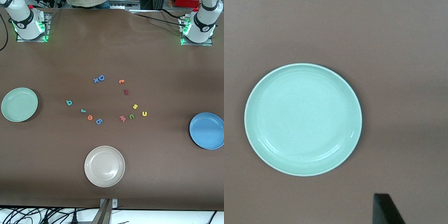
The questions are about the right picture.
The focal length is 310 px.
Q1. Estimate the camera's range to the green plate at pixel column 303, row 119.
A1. 0.542 meters.

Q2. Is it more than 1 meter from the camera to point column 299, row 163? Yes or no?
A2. No.

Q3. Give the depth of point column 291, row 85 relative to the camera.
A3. 0.524 meters.

